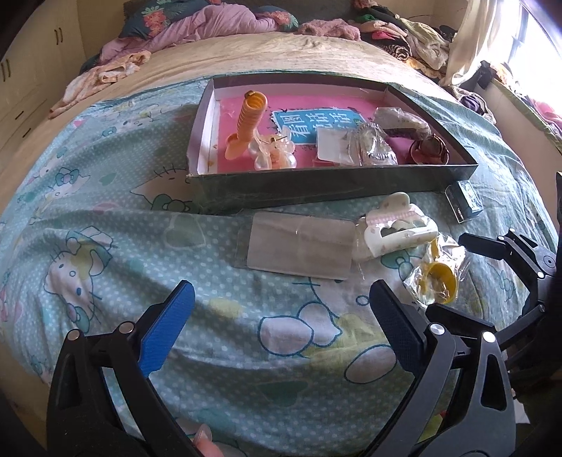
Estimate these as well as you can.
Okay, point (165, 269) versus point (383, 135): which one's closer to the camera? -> point (165, 269)
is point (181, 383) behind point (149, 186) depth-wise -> No.
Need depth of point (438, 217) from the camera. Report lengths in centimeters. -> 17.6
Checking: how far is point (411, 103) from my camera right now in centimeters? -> 25.6
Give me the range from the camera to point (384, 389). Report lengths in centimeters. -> 9.7
